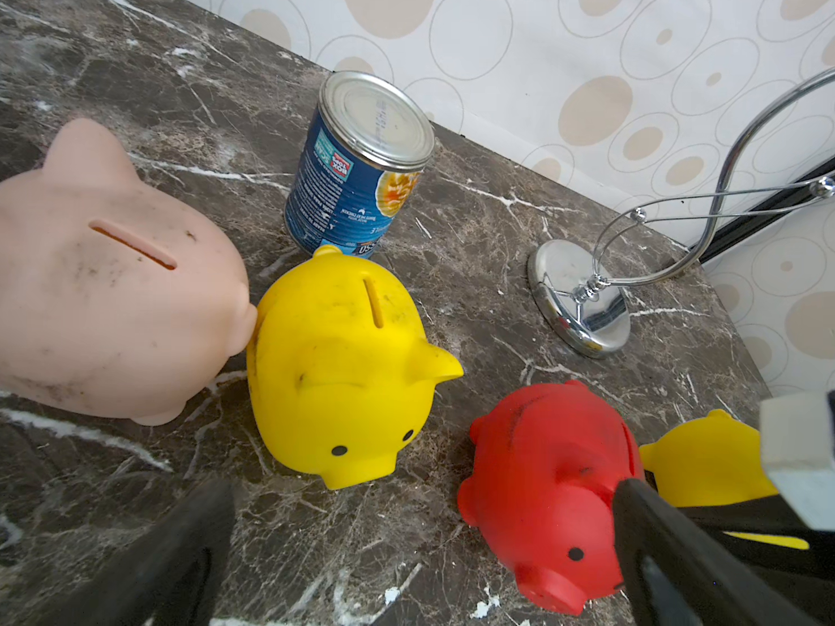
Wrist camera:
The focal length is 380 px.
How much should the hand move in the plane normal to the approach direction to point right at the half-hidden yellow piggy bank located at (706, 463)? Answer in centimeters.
You'd move 24.3cm to the right and 18.3cm down.
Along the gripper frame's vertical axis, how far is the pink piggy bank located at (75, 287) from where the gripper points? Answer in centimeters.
In the end effector's frame, the vertical correction needed to align with the pink piggy bank located at (75, 287) is 2.6cm up.
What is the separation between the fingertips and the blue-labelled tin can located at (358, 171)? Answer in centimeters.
Something like 19.5cm.
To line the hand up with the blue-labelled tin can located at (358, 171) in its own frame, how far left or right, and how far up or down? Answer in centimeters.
It's 4.0cm to the left and 3.9cm up in the gripper's frame.
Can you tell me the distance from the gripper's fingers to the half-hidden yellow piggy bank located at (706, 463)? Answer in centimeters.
34.4cm away.
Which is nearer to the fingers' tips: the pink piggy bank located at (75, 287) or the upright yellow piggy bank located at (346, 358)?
Should be the upright yellow piggy bank.
